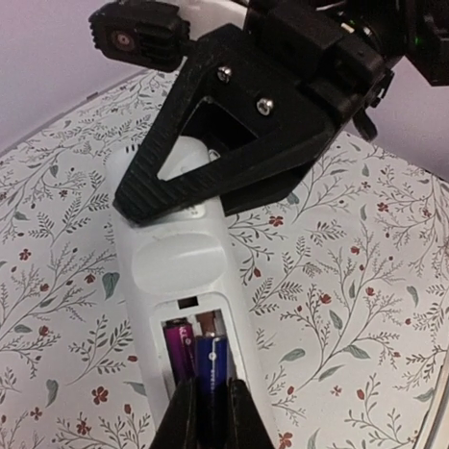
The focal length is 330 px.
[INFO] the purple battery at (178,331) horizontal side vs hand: left
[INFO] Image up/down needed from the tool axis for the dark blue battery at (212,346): up
